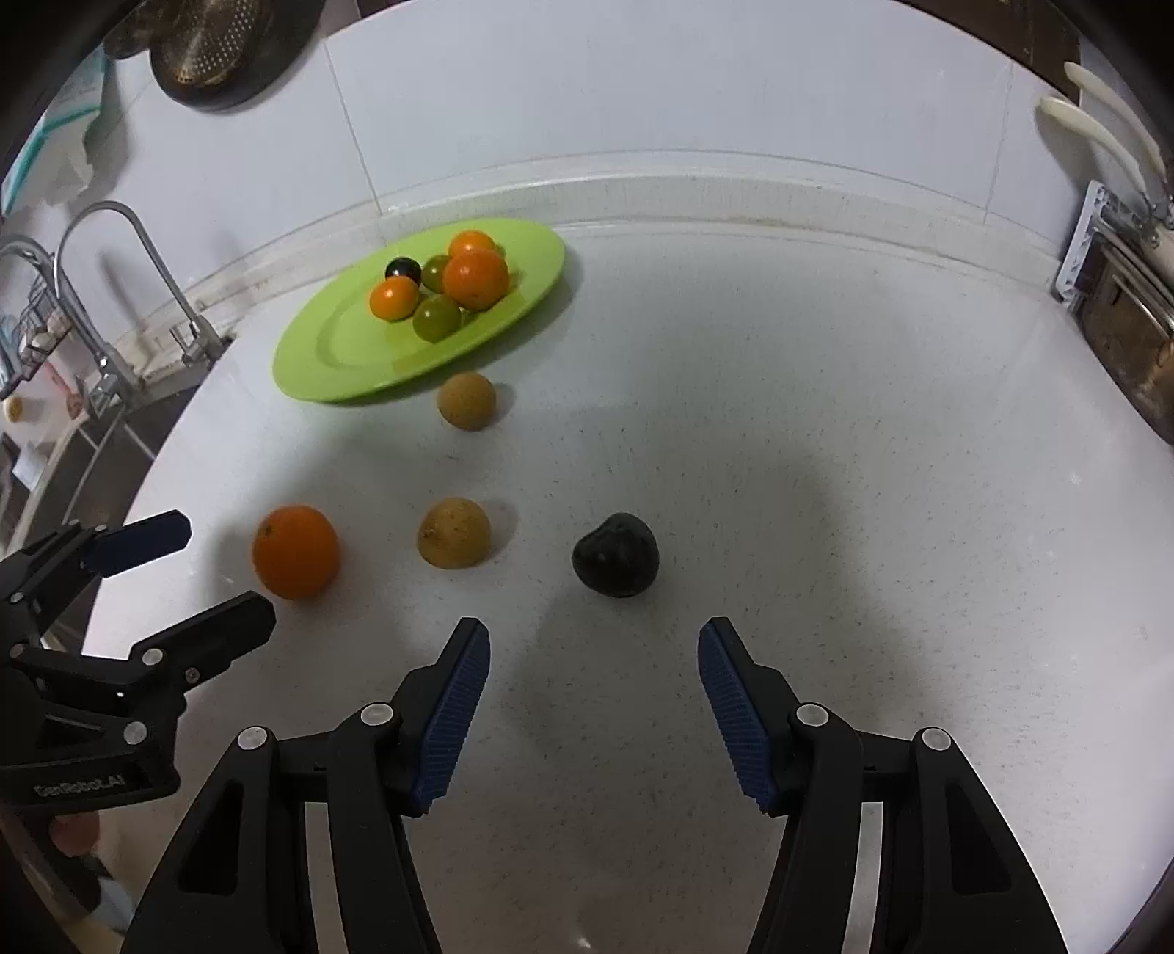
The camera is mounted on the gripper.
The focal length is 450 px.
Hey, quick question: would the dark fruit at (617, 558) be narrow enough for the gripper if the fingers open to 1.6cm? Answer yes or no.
No
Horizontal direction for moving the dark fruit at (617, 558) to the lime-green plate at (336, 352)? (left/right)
Left
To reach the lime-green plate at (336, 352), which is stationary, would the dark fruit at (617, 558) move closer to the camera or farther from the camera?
Farther
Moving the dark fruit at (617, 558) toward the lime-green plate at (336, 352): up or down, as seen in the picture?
Up
